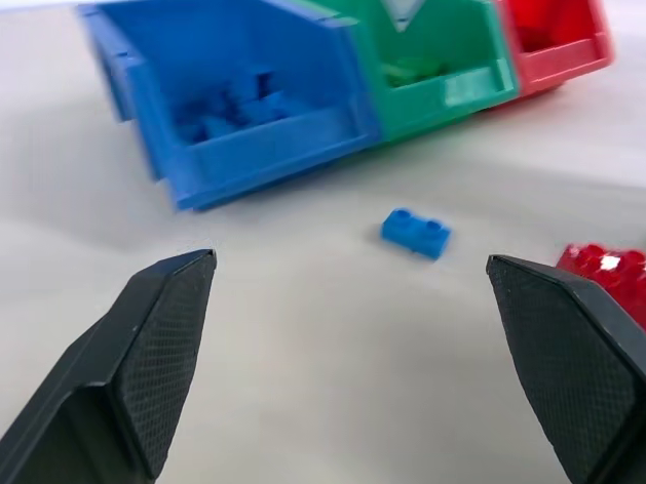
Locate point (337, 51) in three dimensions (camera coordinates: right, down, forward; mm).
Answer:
(8, -108, 228)

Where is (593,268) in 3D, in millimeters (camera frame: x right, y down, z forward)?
(118, 11, 174)

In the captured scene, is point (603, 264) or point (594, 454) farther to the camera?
point (603, 264)

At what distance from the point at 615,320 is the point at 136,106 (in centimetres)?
20.0

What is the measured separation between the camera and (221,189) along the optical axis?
0.661 feet

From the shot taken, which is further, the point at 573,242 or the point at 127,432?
the point at 573,242

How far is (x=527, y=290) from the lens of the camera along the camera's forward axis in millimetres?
84

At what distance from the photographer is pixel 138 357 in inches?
2.43

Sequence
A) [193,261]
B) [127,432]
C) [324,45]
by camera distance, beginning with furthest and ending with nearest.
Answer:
[324,45] > [193,261] > [127,432]

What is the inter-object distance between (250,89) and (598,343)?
27.6 centimetres

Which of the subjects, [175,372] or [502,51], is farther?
[502,51]

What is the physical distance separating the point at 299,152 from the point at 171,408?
16.3cm

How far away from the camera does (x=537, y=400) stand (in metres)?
0.078

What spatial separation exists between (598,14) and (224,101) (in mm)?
312

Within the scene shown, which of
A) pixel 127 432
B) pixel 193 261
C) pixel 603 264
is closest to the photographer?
pixel 127 432

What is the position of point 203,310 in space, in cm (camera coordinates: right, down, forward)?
(-2.8, 1.6, 9.4)

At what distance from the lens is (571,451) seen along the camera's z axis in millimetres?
68

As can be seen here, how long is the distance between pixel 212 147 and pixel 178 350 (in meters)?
0.144

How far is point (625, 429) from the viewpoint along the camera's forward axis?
0.192 ft

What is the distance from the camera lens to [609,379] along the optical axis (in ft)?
0.201

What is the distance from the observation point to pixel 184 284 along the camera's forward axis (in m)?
0.081

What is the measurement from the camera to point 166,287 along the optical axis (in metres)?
0.072
